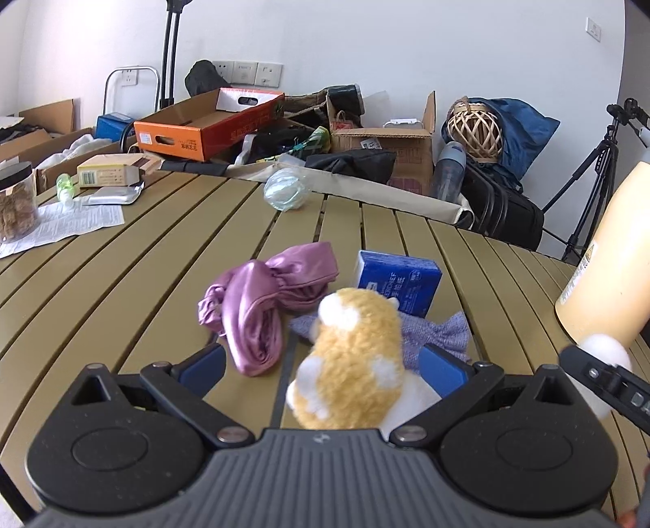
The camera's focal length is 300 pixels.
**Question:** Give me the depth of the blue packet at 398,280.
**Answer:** 254 mm

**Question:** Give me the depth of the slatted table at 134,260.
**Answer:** 278 mm

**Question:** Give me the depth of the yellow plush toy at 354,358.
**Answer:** 154 mm

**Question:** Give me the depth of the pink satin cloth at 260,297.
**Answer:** 188 mm

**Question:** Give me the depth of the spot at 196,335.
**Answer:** 219 mm

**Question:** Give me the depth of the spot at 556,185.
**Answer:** 948 mm

